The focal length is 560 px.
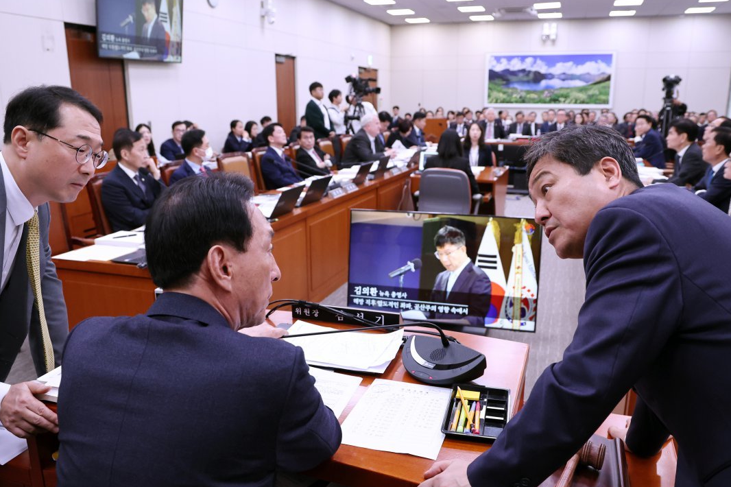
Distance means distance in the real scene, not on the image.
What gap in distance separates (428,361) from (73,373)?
77cm

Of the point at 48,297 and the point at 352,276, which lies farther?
the point at 352,276

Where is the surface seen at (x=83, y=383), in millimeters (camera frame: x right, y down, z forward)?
(-463, 229, 904)

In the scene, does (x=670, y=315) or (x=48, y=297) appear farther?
(x=48, y=297)

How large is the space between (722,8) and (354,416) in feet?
51.1

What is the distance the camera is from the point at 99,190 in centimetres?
350

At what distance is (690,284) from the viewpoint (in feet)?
2.85

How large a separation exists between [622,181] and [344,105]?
10.5m

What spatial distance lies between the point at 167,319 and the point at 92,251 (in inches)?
83.7

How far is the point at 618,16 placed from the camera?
14314mm

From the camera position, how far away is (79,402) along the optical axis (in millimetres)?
903

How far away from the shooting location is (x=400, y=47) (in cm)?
1606

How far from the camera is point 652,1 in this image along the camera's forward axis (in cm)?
1205

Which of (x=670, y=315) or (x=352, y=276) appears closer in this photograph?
(x=670, y=315)

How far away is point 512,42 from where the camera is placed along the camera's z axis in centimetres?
1534

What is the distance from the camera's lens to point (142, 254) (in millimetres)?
2585

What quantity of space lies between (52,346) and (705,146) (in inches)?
204

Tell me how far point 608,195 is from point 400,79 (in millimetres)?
15908

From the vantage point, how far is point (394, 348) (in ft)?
4.74

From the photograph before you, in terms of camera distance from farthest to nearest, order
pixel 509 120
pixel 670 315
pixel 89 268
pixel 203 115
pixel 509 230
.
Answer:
pixel 509 120, pixel 203 115, pixel 89 268, pixel 509 230, pixel 670 315

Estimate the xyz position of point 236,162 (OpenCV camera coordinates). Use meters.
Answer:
(-1.15, -0.72, 5.01)

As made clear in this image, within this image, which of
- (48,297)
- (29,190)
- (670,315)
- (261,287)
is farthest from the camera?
(48,297)

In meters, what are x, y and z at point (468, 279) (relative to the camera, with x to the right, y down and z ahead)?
(0.39, 0.14, 2.12)
